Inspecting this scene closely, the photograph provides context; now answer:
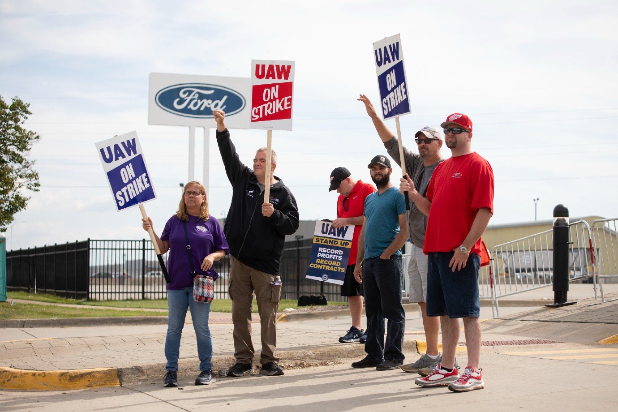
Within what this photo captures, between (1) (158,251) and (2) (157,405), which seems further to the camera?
(1) (158,251)

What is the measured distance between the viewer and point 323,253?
8766mm

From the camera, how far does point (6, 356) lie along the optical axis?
7.66 meters

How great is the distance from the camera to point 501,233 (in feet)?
138

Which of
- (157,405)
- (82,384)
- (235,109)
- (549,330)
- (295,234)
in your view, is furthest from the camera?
(295,234)

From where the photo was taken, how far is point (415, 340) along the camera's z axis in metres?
8.01

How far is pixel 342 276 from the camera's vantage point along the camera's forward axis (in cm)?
855

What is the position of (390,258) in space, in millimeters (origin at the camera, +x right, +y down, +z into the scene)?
(809, 524, 6504)

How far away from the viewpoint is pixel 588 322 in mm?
9273

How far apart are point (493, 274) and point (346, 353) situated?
458cm

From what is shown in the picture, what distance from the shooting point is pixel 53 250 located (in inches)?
945

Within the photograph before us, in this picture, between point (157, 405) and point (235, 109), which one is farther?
point (235, 109)

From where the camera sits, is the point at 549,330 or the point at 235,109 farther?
the point at 235,109

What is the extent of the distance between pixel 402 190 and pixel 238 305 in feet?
6.86

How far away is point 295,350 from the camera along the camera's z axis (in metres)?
7.29

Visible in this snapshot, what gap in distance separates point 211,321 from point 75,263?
10.1 meters

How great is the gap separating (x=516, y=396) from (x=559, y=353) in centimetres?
275

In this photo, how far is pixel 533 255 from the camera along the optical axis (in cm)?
2650

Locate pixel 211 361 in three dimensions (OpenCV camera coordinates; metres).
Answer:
(-0.96, 1.53, 6.45)

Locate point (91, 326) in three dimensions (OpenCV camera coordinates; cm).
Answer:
(-391, 216, 1173)

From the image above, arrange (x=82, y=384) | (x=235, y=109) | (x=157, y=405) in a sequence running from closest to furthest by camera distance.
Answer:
(x=157, y=405)
(x=82, y=384)
(x=235, y=109)

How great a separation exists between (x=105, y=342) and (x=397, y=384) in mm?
4288

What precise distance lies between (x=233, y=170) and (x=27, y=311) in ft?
30.0
